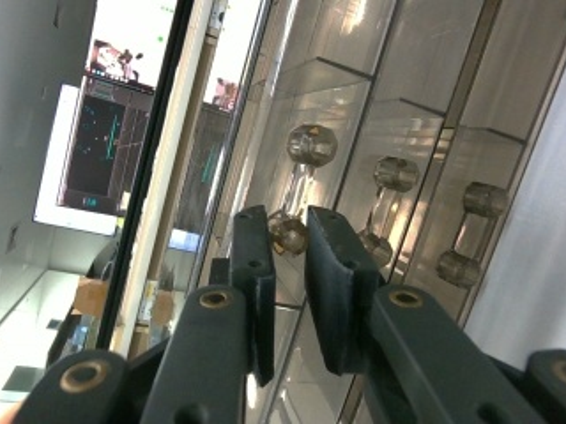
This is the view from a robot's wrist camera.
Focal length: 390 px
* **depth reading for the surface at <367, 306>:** 0.08 m.
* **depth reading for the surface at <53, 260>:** 3.51 m.
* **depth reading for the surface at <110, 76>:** 1.59 m.
